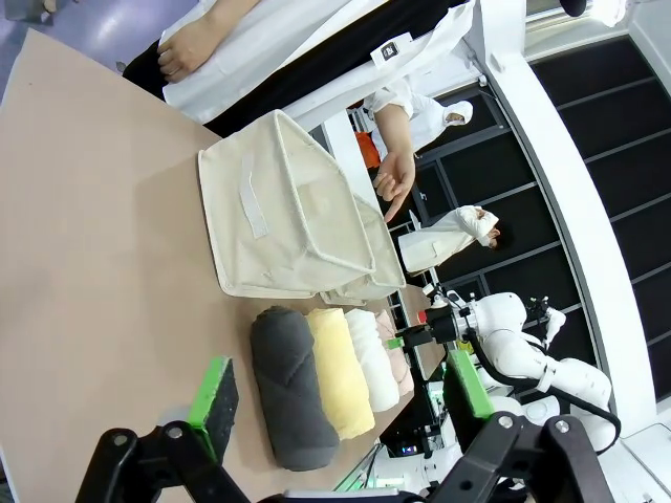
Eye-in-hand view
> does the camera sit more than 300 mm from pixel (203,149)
yes
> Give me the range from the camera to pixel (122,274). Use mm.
326
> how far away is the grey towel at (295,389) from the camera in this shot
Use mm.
429
